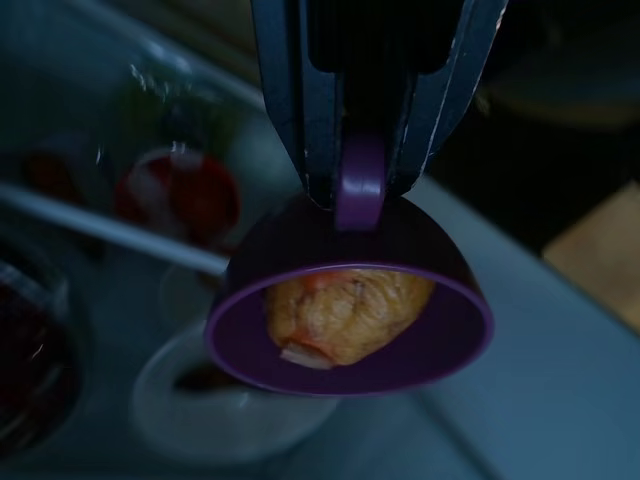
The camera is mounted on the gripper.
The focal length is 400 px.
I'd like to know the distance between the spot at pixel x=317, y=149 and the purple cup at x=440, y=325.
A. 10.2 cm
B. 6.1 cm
A
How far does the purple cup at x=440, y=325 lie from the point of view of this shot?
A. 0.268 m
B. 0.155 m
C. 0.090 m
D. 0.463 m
B
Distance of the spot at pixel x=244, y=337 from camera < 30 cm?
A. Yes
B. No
A
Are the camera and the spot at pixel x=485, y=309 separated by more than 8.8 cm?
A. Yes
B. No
A
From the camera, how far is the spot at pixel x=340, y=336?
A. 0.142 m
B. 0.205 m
A
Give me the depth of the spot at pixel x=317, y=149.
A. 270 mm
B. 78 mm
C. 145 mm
B
